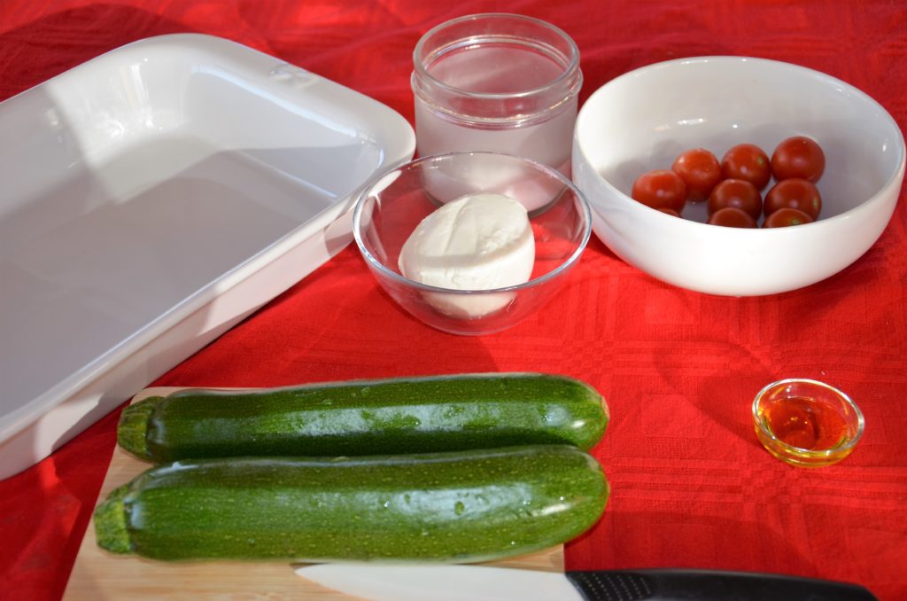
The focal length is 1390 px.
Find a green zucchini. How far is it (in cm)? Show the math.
Position in the image: (360, 506)
Endpoints: (95, 518), (606, 495)
Size in pixels = √((606 - 95)² + (518 - 495)²) = 512 px
Actual size ≈ 20.9 cm
Depth = focal length × actual size / size in pixels = 1390 × 20.9 / 512 = 56.7 cm
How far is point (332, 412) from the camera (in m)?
0.605
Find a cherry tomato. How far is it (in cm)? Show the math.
Position in the image: (735, 197)
Endpoints: (709, 195), (761, 200)
Size in pixels = √((761 - 709)² + (200 - 195)²) = 52 px
Actual size ≈ 2.6 cm
Depth = focal length × actual size / size in pixels = 1390 × 2.6 / 52 = 69.5 cm
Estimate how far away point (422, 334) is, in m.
0.695
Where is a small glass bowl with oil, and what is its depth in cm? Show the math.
Position in the image: (806, 422)
Endpoints: (753, 409), (862, 436)
Size in pixels = √((862 - 753)² + (436 - 409)²) = 112 px
Actual size ≈ 5.1 cm
Depth = focal length × actual size / size in pixels = 1390 × 5.1 / 112 = 63.3 cm
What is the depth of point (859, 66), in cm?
85.8
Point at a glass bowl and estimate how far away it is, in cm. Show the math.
Position in the image: (451, 184)
Endpoints: (352, 231), (589, 235)
Size in pixels = √((589 - 352)² + (235 - 231)²) = 237 px
Actual size ≈ 12.2 cm
Depth = focal length × actual size / size in pixels = 1390 × 12.2 / 237 = 71.6 cm
